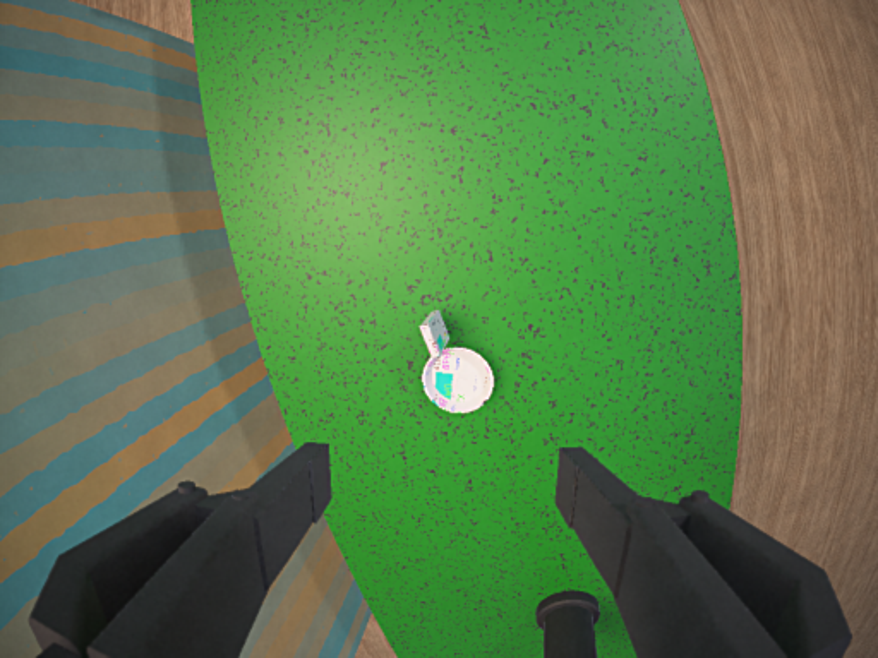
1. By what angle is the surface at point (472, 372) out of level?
About 0°.
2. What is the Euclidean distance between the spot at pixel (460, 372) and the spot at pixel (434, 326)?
About 6.7cm.
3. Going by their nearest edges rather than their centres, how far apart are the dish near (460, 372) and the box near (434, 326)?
About 0.6cm.
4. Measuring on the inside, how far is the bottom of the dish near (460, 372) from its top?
About 1.1cm.
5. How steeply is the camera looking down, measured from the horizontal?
About 71°.
